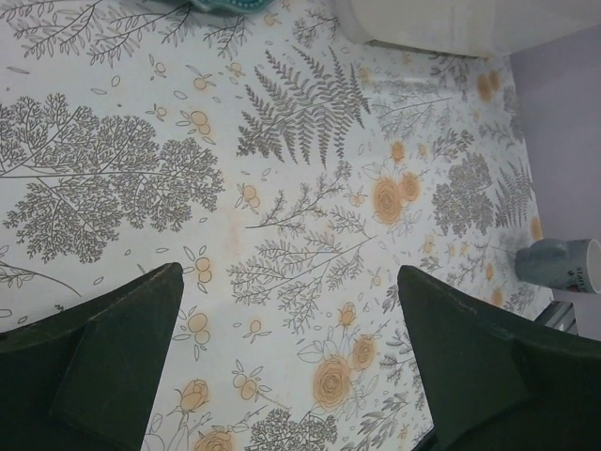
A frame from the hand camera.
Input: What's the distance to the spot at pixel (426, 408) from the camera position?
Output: 36.7 centimetres
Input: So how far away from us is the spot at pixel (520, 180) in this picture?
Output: 55.3 centimetres
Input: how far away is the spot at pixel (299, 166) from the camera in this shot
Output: 29.1 centimetres
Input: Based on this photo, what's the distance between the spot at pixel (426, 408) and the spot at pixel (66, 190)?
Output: 36.8 centimetres
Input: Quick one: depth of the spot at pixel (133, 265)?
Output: 21.1 centimetres
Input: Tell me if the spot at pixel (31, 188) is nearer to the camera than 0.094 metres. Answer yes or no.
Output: no
